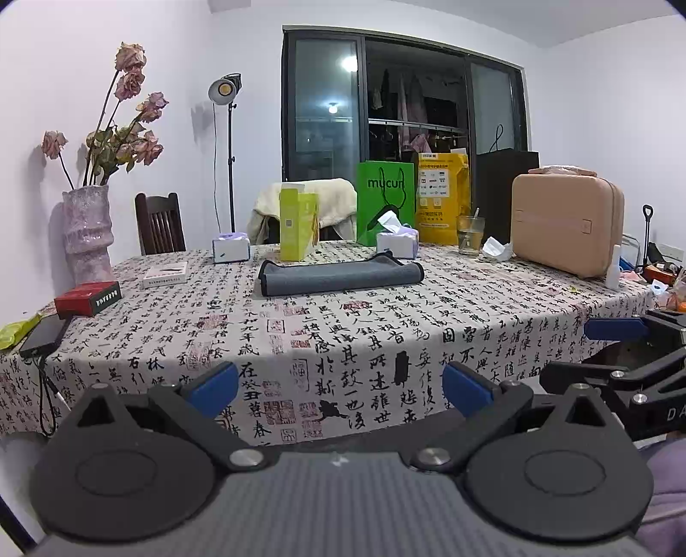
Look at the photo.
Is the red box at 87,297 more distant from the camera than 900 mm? no
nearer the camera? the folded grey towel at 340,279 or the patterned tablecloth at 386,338 patterned tablecloth
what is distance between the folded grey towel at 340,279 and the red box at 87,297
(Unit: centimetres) 44.8
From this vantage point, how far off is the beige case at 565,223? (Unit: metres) 0.598
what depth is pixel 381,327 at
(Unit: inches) 15.7
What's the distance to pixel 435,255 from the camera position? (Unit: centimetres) 85.3
